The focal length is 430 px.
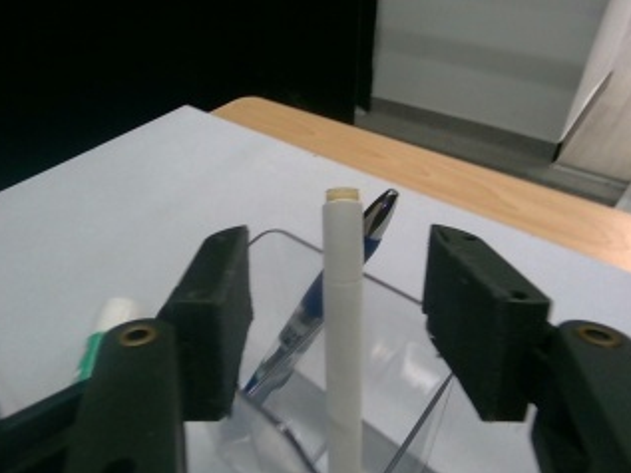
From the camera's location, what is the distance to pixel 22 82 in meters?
0.572

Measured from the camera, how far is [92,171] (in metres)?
0.407

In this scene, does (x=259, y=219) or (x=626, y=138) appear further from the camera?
(x=626, y=138)

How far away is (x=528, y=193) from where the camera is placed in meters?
0.389

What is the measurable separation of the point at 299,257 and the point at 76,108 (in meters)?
0.637

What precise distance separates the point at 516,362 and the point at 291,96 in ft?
4.039

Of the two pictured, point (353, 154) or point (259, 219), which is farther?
point (353, 154)

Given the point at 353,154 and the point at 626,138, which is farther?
the point at 626,138

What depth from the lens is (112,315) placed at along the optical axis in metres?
0.243

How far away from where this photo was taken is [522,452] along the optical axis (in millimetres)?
204

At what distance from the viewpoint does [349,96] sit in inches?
50.80

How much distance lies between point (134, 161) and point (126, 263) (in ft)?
0.482

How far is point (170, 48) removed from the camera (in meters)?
0.797

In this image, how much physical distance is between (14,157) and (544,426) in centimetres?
70.7

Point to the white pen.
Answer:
[343,334]

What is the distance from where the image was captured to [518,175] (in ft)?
4.822

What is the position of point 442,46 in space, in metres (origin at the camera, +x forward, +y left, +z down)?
(1.570, -0.457, -0.686)

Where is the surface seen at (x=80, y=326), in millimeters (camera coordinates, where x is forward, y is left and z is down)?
(268, 149, 57)
